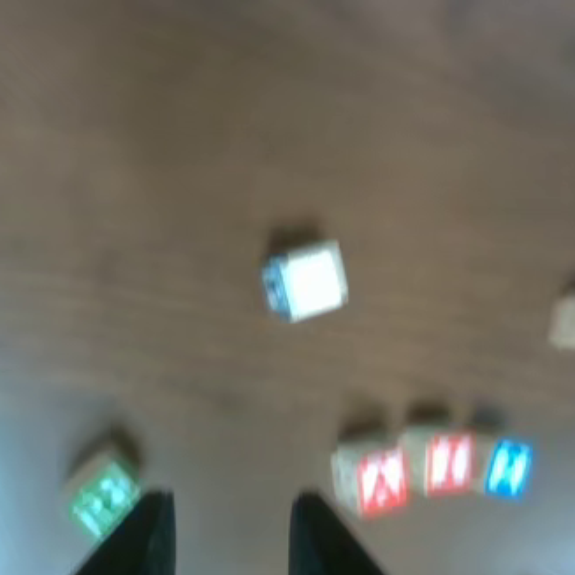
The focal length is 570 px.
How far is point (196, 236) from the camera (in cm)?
30.6
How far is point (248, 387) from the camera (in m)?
0.320
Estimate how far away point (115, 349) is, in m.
0.296
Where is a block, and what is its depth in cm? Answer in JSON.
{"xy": [303, 273], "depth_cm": 29.4}
